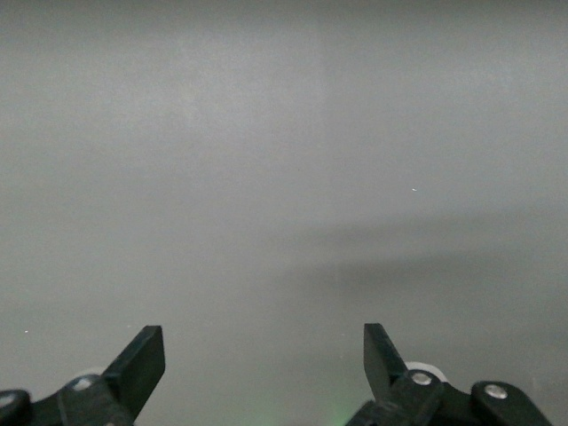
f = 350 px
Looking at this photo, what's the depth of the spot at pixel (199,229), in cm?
57.7 cm
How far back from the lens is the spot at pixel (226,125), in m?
0.543 m
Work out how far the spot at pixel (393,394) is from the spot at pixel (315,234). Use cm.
48.1 cm
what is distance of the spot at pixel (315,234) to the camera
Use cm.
57.9 cm
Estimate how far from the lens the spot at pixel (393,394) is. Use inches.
3.9 in
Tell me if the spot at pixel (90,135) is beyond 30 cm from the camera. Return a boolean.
true
